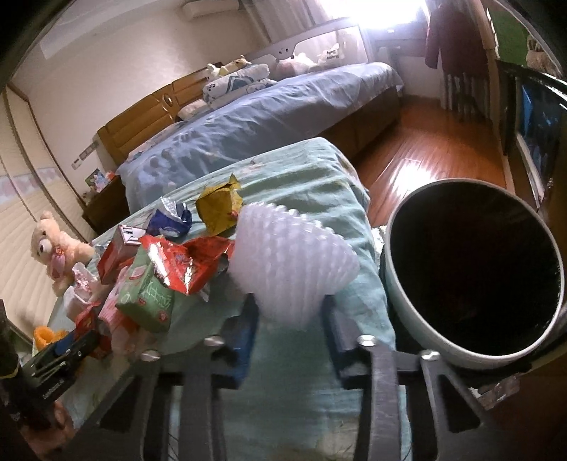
Does the point at column 381, row 346 fall at a range of less than 60mm from the camera? No
Does the point at column 114, row 193 fall at a range of less than 640mm from the camera? No
Does the point at column 181, row 374 fall at a range of less than 100mm from the camera? Yes
Does the point at column 322, row 406 fall at a range of less than 240mm from the camera? Yes
Does the point at column 181, row 303 fall at a range of less than 300mm from the camera? Yes
Does the point at column 388, row 110 fall at a range of less than 800mm from the camera? No
